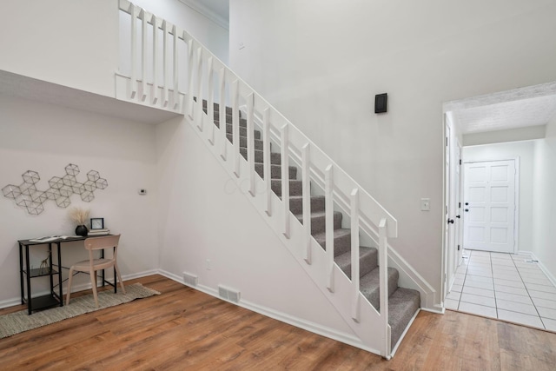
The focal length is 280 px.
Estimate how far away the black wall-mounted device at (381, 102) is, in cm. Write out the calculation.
Opposite edges: (381, 93), (381, 113)
Physical size ≈ 22.5 cm
Size in the image = 113 − 93 = 20 px
Distance = focal length × physical size / size in the image = 280 × 22.5 / 20 = 315.0 cm
